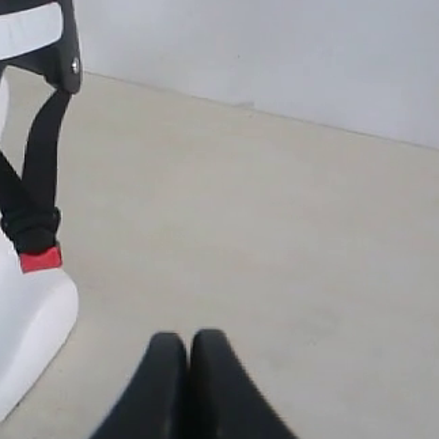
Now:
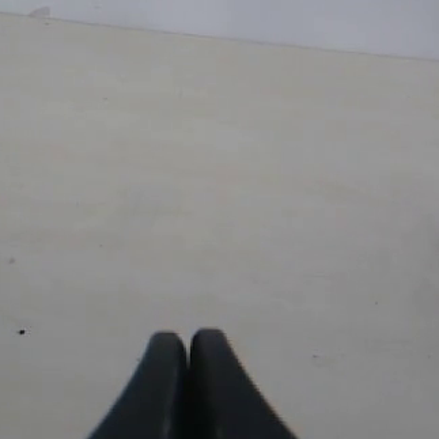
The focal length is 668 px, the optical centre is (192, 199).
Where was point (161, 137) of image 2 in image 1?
[332, 252]
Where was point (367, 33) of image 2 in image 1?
out of view
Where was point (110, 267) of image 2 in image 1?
[276, 378]
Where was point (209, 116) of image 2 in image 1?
[378, 232]
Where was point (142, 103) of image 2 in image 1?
[321, 213]
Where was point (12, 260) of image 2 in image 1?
hidden
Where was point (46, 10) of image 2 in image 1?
[253, 103]
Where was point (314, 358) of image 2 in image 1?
out of view
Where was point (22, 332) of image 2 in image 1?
hidden
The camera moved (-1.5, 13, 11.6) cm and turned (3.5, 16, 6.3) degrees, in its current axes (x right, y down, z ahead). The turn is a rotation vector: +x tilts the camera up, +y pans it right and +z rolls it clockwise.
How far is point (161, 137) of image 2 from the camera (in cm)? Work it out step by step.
Same point in image 1: (332, 252)
Lens distortion: small
Corrected for the turn = (332, 252) rotated by (-3.5, -16, -6.3) degrees = (151, 287)
Disparity in y = 287 - 137 = 150 px
Pixels from centre = 287 - 199 = 88 px
Depth = (focal length · move down - pixels from centre · move ahead) / disparity = (668 · 13 - 88 · 11.6) / 150 = (8684 - 1020.8) / 150 = 7663.2 / 150 = 51.1 cm
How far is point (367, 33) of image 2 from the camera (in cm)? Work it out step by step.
Same point in image 1: out of view, so can't triangulate
Depth ≈ 65.2 cm
